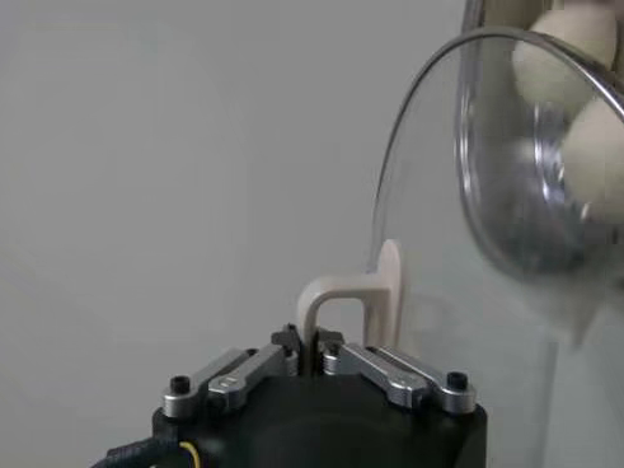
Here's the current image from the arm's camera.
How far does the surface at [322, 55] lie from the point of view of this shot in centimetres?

55.1 centimetres.

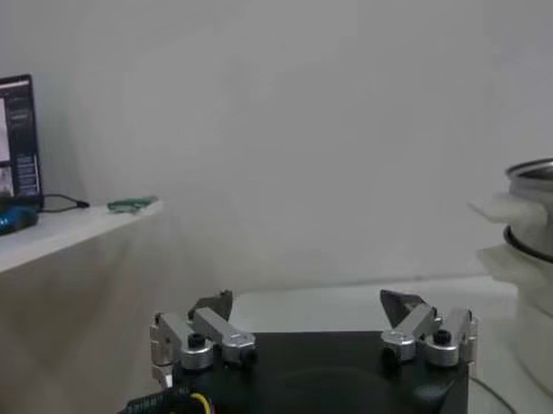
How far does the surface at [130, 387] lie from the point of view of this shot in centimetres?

83.5 centimetres.

